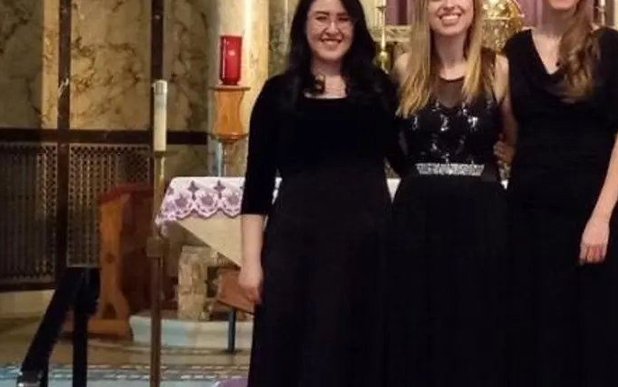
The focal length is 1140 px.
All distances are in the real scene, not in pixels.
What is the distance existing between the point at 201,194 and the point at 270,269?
6.52ft

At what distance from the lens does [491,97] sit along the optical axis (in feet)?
11.2

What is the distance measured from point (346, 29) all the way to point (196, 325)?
17.7ft

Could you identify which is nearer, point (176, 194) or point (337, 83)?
point (337, 83)

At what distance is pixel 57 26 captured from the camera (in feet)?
36.7

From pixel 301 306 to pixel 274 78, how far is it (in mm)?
695

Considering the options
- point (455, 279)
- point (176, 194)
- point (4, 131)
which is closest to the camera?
point (455, 279)

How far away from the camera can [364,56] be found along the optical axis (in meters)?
3.43

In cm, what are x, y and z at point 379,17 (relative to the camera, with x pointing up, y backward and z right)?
(163, -1059, 65)

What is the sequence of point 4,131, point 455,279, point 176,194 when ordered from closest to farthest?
point 455,279 → point 176,194 → point 4,131

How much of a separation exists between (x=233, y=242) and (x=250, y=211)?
1854 millimetres

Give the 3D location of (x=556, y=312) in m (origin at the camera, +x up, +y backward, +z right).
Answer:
(-0.36, -3.42, 0.75)

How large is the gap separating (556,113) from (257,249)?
99cm

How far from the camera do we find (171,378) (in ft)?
23.1

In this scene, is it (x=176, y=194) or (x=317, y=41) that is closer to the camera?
(x=317, y=41)

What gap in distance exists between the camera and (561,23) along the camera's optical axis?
3485 millimetres

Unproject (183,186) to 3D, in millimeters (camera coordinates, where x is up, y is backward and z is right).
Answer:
(32, -5358, -582)

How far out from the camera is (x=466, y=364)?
3.30 meters

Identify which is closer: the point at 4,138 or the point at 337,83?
the point at 337,83

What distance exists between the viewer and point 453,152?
132 inches

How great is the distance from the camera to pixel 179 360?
782cm

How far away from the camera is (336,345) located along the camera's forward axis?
332 cm

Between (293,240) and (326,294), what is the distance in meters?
0.18
